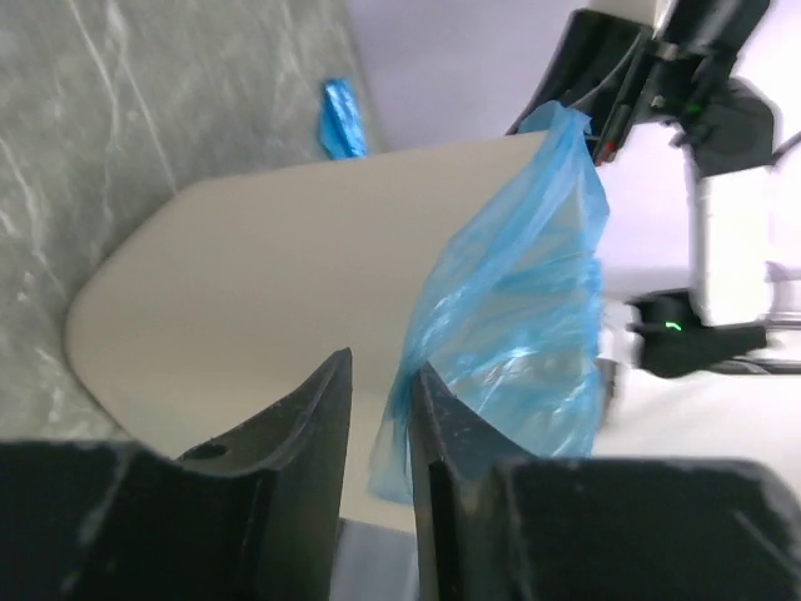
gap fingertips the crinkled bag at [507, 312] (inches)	1.9
